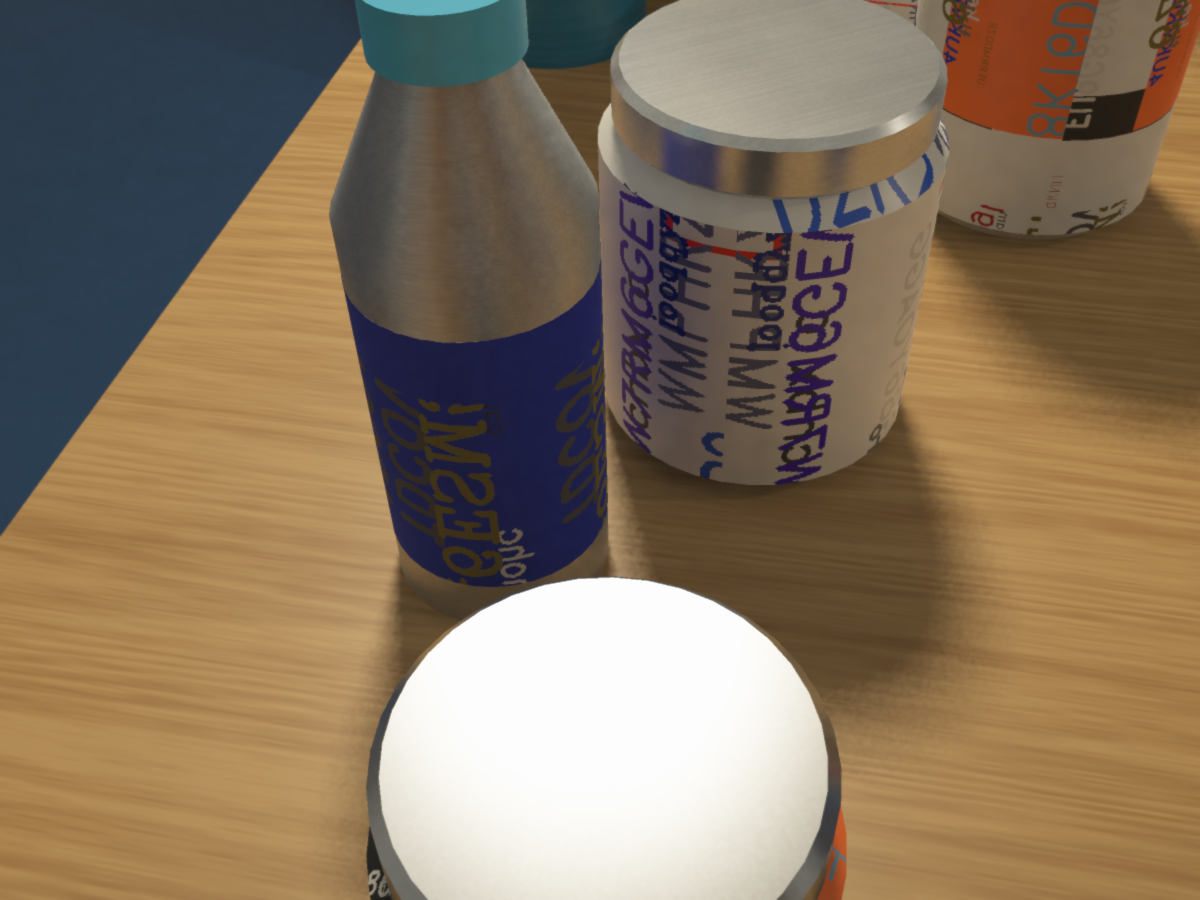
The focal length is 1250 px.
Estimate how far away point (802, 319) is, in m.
0.29
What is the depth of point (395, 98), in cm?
22.4
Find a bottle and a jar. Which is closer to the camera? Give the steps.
Bottle: pixel (475, 305), depth ≈ 23.6 cm
Jar: pixel (766, 230), depth ≈ 27.3 cm
Comparison: 23.6 < 27.3
Closer to the camera: bottle
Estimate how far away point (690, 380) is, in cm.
31.0
